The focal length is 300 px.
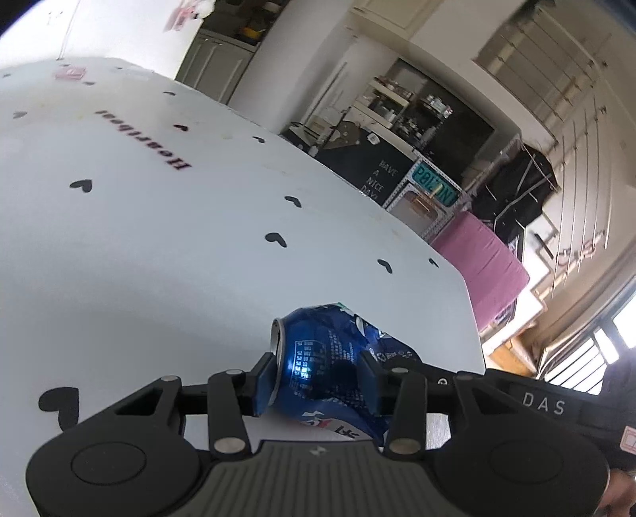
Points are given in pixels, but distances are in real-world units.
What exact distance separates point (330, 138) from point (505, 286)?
162.8 cm

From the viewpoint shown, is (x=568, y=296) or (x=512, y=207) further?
(x=568, y=296)

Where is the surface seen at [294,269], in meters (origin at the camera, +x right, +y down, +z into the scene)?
(-0.023, -0.020, 0.293)

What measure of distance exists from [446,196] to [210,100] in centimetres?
168.3

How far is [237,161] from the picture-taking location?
40.3 centimetres

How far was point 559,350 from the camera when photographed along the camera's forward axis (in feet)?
7.043

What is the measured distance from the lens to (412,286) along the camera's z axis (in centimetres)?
41.8

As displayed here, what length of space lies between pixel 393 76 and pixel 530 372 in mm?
2873

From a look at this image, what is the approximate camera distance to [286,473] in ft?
0.176

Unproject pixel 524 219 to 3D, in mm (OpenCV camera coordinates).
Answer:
(1418, -480, 1630)

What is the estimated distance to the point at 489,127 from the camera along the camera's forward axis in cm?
180.4

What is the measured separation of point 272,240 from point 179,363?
176mm

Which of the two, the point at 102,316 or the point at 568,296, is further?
the point at 568,296

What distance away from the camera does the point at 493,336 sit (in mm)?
2187

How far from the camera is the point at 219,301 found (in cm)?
21.4

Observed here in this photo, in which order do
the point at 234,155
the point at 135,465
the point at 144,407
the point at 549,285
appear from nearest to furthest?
the point at 135,465
the point at 144,407
the point at 234,155
the point at 549,285

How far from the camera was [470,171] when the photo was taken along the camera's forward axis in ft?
6.146

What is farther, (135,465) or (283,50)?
(283,50)

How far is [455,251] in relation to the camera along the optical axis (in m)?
1.777

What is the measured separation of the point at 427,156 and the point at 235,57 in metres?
1.641

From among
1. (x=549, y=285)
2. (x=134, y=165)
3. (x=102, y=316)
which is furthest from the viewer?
(x=549, y=285)

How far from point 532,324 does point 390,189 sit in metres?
1.947

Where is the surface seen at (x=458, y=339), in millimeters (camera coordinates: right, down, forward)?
(204, 71, 391)
